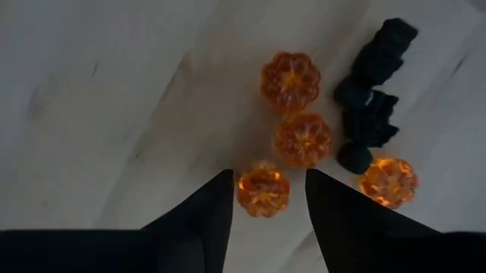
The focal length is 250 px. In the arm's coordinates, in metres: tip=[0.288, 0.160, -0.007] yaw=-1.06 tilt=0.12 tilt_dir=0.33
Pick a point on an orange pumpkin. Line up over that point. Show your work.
Orange pumpkin: at (262, 190)
Spot straight below the gripper: (269, 179)
Gap right in the image ≈ -0.004 m
Gap up in the image ≈ -0.003 m
Image right, in the arm's axes = (cos(yaw), sin(yaw)) = (cos(-1.06), sin(-1.06)) = (0.489, -0.872)
Image up, in the arm's axes = (-sin(yaw), cos(yaw)) = (0.872, 0.489)
Move = gap right · image right + gap up · image up = -0.004 · (0.489, -0.872) + (-0.003) · (0.872, 0.489) = (-0.005, 0.002) m
New position = tip + move = (0.288, 0.160) + (-0.005, 0.002) = (0.283, 0.162) m
Length of the move = √((-0.005)² + 0.002²) = 0.005 m
Lined up already (within 0.02 m)? 0.005 < 0.02, so yes
